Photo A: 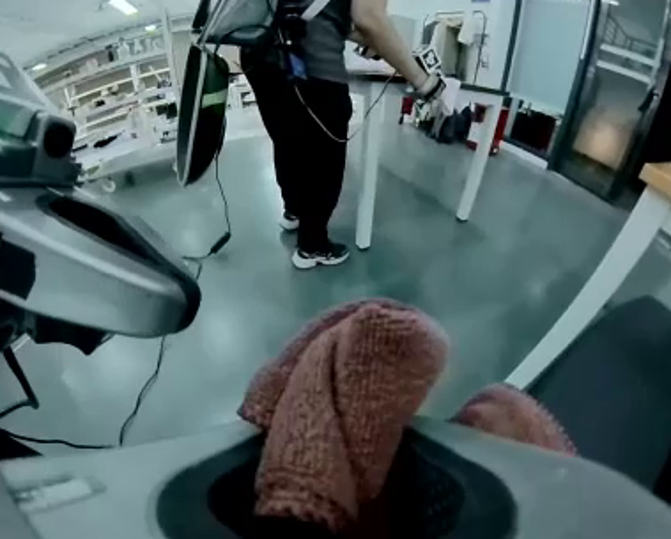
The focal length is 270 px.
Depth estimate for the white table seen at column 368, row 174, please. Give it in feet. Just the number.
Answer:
3.4
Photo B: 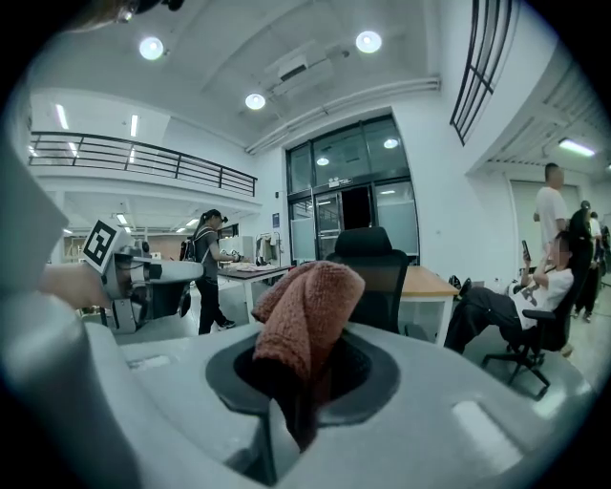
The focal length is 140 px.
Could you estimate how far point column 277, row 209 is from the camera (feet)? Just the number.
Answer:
13.8
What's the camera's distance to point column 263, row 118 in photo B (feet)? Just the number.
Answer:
11.6
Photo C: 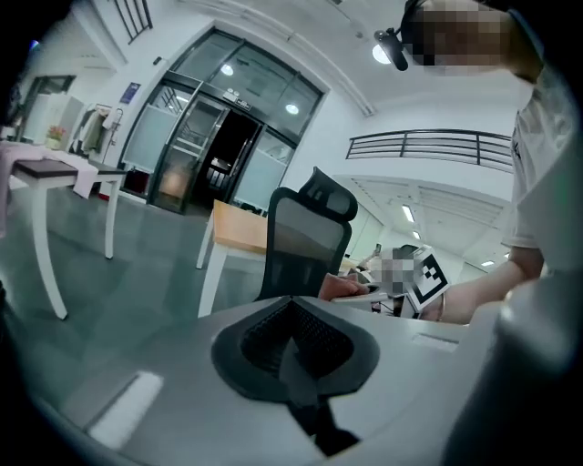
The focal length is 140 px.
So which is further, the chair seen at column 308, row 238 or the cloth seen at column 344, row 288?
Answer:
chair
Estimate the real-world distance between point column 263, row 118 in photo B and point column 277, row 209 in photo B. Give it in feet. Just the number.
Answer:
9.8
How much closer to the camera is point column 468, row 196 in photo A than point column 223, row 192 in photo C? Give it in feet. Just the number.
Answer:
4.5
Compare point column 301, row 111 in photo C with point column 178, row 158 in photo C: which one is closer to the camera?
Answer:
point column 178, row 158 in photo C
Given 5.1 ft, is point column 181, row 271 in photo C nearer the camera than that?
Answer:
Yep
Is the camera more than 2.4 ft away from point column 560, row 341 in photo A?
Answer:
Nope
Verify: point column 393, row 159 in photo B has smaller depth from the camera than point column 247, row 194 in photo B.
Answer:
Yep
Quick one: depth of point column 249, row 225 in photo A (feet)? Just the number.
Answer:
4.8
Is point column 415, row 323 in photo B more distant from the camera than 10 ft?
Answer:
Nope
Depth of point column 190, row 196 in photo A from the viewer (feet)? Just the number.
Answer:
5.8
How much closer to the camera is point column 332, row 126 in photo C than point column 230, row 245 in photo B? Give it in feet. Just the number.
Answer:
5.8
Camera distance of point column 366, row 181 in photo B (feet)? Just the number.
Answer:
10.4
